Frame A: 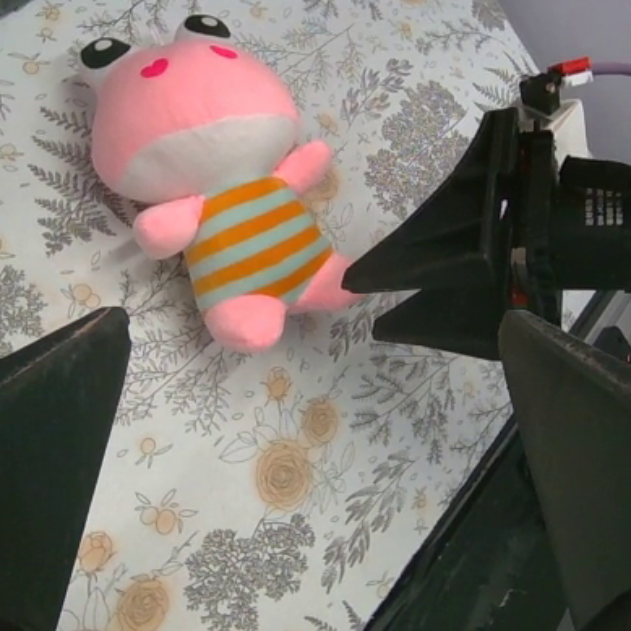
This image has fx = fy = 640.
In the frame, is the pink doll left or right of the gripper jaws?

Left.

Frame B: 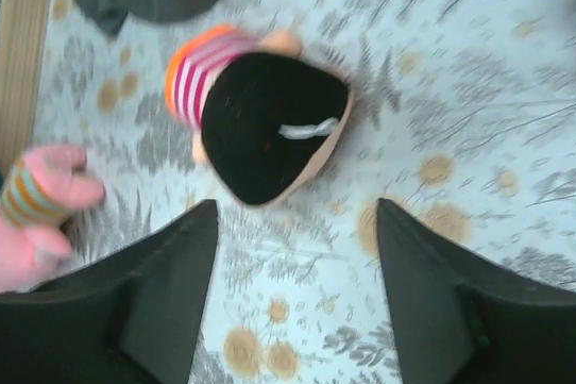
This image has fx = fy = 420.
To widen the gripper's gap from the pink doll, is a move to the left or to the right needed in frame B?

Right.

